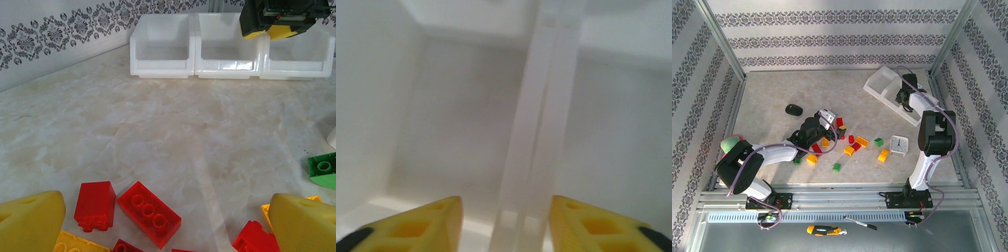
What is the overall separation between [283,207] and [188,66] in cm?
33.1

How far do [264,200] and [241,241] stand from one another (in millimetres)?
66

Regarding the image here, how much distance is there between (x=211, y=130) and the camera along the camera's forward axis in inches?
12.54

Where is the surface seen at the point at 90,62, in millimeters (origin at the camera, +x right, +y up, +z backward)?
(-176, 154, -486)

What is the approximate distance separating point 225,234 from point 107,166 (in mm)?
164

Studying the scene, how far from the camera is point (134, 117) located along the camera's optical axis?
0.343 metres

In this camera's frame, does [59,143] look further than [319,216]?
Yes

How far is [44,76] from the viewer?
1.468 feet

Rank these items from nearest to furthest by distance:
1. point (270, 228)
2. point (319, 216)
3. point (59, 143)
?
point (319, 216) < point (270, 228) < point (59, 143)

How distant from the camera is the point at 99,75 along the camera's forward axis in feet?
1.455

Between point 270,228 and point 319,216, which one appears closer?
point 319,216

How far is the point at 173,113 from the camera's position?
0.349 metres

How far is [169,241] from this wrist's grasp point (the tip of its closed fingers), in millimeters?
142

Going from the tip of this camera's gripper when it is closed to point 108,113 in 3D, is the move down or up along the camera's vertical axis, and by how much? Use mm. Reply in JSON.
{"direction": "up", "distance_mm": 58}

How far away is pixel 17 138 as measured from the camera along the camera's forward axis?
0.319 metres

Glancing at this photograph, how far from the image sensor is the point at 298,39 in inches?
18.02

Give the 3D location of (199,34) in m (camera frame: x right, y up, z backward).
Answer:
(0.065, 0.173, -0.380)

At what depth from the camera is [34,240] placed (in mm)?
75

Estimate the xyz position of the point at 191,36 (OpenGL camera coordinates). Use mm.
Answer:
(50, 167, -376)

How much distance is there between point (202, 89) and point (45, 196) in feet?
1.136

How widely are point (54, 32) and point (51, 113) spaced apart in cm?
19.6

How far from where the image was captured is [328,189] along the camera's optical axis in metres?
0.242

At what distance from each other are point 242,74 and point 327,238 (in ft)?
1.196

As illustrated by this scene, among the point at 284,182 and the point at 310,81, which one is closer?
the point at 284,182

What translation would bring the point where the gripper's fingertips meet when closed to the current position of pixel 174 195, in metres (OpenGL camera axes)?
(0.011, -0.046, -0.151)

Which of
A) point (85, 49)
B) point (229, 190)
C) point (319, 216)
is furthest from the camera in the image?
point (85, 49)

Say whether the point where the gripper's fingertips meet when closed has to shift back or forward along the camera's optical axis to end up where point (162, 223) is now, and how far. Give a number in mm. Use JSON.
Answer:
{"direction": "forward", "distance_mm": 110}
